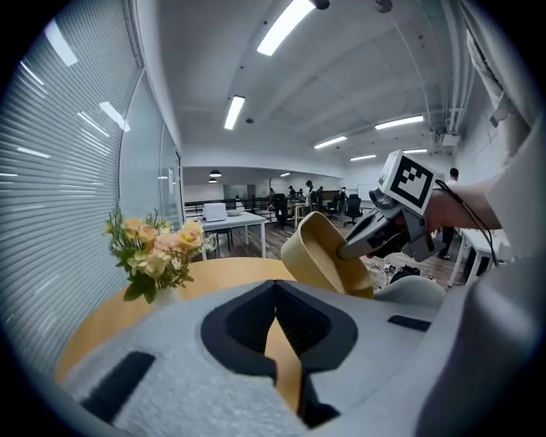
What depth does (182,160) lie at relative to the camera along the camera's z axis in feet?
10.698

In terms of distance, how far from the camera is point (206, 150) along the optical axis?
3533 mm

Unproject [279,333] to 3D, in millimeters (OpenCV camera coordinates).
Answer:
(17, 303, 269)

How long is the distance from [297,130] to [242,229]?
4.237 m

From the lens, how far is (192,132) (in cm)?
316.1

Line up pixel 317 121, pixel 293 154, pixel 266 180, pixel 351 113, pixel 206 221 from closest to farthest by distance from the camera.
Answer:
pixel 206 221
pixel 351 113
pixel 317 121
pixel 293 154
pixel 266 180

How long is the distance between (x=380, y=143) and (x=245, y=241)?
6.759 meters

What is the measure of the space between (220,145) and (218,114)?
981 mm

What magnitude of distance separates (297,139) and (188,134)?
4039 millimetres

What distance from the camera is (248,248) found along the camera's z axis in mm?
2752

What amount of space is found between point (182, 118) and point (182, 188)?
2050mm

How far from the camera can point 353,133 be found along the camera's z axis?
12.824 ft

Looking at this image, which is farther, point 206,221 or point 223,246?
point 223,246

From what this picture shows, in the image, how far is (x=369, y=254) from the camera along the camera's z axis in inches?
8.03

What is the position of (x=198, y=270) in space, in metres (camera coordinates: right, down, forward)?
(-0.377, 0.267, 0.572)

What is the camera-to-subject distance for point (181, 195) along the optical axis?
3.319 m

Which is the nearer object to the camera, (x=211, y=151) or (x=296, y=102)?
(x=296, y=102)

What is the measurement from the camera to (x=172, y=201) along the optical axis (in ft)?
7.453

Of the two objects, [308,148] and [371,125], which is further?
[308,148]

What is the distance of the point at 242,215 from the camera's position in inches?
92.79

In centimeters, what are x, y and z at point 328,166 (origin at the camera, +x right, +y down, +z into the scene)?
(278.6, -252.7, 586.8)

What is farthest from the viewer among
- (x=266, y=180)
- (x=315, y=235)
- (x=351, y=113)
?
(x=266, y=180)

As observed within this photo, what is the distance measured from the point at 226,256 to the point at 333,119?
5.081 m
